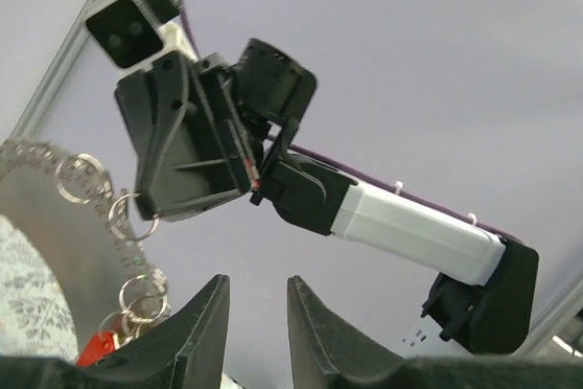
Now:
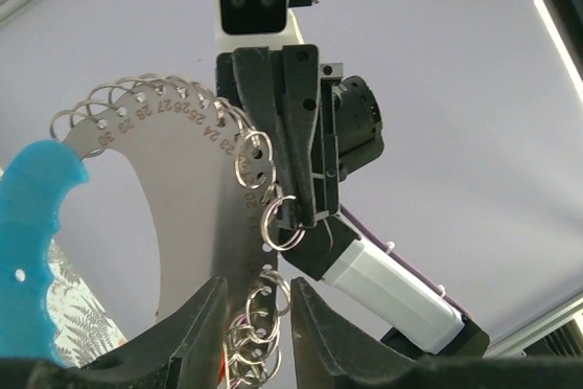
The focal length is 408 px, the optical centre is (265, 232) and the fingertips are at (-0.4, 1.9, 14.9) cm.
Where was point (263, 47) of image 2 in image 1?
[137, 70]
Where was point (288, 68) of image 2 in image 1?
[158, 80]
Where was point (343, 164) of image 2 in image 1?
[289, 116]
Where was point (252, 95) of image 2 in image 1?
[135, 115]
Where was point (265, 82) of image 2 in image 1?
[144, 99]
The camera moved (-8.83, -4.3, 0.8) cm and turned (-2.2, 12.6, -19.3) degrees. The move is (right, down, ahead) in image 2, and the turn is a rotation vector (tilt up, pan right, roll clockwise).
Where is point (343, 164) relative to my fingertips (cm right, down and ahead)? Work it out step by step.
In image 1: (289, 116)
Lens distortion: small
Without the rotation = (289, 116) rotated by (2.2, -12.6, 19.3) degrees = (241, 99)
Shift in x = 241 − 343 = -102 px
Pixels from centre = 241 − 265 = -24 px
Depth = (focal length × move right − pixels from centre × move ahead) / shift = (408 × (-8.83) − (-24) × 0.8) / (-102) = (-3602.64 − (-19.2)) / (-102) = -3583.44 / (-102) = 35.1 cm
Right of the camera = (x − centre x) × depth / focal length = (343 − 265) × 35.1 / 408 = 6.7 cm
Down from the camera = (y − centre y) × depth / focal length = (164 − 232) × 35.1 / 408 = -5.9 cm
From the fingertips = (right, down, depth) − fingertips = (6.7, -5.9, 35.1) − (-0.4, 1.9, 14.9) = (7.1, -7.8, 20.2) cm
Between the fingers? no
